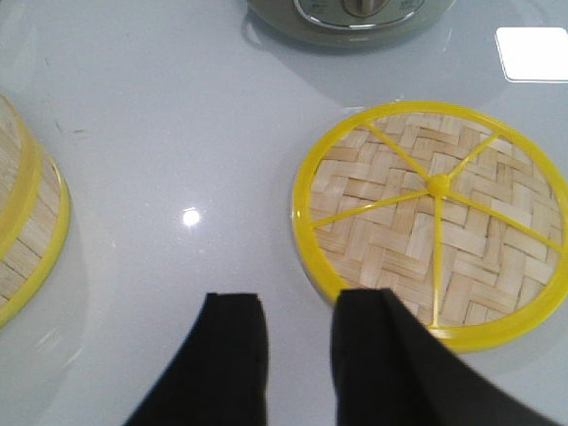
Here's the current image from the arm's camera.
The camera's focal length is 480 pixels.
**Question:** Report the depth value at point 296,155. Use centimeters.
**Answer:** 43.5 cm

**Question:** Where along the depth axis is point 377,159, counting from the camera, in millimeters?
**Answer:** 390 mm

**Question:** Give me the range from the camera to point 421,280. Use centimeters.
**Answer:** 34.0 cm

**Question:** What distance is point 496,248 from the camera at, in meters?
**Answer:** 0.346 m

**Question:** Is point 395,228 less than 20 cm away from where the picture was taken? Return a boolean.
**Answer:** false

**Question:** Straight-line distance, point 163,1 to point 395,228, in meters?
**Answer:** 0.388 m

